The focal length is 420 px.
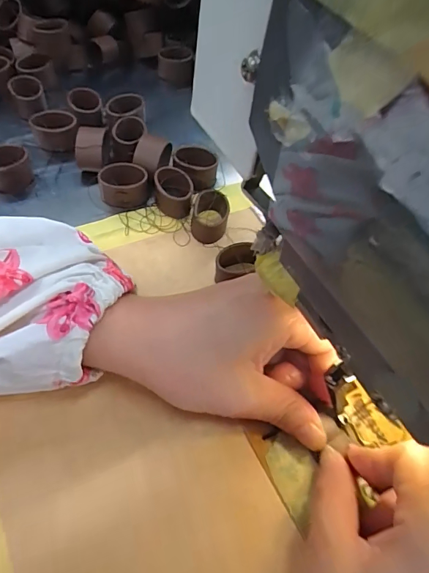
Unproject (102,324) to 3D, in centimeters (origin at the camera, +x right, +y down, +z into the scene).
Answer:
(-4.8, 1.7, 18.0)

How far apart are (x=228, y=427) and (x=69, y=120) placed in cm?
24.0

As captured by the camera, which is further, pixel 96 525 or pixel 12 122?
pixel 12 122

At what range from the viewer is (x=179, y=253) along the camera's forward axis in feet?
0.88

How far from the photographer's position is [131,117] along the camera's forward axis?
1.016ft

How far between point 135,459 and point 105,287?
8.2cm

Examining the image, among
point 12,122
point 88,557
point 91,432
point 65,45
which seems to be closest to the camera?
point 88,557

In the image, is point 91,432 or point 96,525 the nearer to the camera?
point 96,525

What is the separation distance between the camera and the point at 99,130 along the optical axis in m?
0.29

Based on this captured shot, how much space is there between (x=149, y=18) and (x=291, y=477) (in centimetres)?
39.0

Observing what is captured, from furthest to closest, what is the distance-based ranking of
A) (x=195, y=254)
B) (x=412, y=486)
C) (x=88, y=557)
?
(x=195, y=254) > (x=88, y=557) > (x=412, y=486)

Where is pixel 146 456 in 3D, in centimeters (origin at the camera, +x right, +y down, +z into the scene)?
(-3.2, 8.0, 19.8)

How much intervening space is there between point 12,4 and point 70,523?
40.1 cm

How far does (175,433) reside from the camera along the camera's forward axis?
0.21 metres

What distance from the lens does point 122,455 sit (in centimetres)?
19.7

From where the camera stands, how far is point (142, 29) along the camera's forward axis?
15.23 inches

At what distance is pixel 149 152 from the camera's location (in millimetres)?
292

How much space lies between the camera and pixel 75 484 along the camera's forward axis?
7.39 inches

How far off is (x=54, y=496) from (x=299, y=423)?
0.12 m

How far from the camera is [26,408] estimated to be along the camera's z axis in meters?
0.21

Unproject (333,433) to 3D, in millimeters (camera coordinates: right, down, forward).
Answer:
(59, 72, 207)

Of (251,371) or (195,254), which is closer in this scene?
(251,371)

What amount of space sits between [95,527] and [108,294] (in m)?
0.10
